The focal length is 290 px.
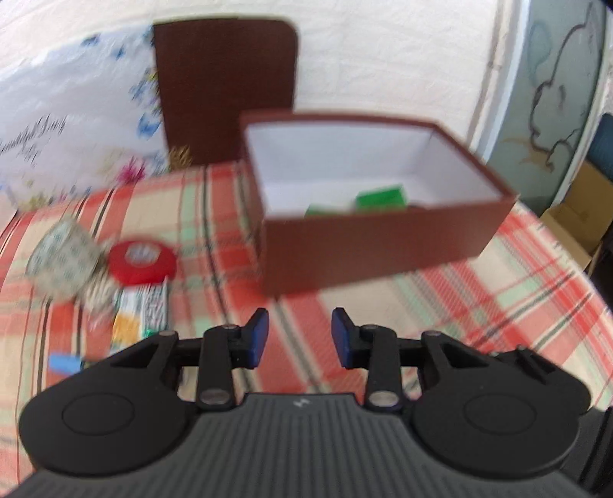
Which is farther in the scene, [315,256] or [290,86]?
[290,86]

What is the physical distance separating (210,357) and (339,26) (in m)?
0.487

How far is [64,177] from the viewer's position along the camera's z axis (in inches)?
13.24

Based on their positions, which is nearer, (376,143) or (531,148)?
(376,143)

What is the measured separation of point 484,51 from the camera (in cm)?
43.4

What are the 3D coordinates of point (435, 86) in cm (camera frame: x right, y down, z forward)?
(28.6, -33.7, 48.0)

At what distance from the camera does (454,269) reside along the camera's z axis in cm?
30.7

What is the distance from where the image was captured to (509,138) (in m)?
0.618

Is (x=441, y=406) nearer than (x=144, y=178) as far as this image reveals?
Yes

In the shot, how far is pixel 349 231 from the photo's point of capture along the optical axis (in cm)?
20.9

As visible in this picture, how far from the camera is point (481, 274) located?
1.000ft

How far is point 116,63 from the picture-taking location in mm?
270

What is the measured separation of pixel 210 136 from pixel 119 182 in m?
0.167

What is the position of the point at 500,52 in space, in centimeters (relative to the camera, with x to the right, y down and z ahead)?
(47.4, -45.7, 42.3)

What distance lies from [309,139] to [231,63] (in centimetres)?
16.6

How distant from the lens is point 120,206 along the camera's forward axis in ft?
1.107

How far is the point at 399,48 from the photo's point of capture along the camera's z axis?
406 mm

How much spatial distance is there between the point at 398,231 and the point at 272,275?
0.359 ft

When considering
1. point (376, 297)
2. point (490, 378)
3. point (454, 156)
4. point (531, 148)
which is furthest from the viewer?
point (531, 148)

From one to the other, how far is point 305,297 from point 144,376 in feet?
0.683

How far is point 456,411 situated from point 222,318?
0.716 feet

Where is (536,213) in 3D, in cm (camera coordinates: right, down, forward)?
(113.9, -15.9, 100.6)

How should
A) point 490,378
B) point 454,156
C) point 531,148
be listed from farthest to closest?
1. point 531,148
2. point 454,156
3. point 490,378
